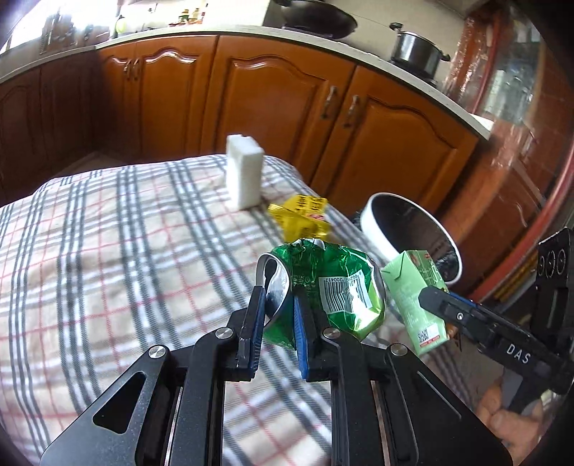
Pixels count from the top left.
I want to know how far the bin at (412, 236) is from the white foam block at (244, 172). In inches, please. 14.4
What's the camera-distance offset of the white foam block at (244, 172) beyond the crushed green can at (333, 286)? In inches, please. 3.8
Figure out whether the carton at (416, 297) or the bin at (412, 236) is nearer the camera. carton
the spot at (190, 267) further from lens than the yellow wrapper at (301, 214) nope
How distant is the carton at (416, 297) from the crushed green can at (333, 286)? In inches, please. 3.0
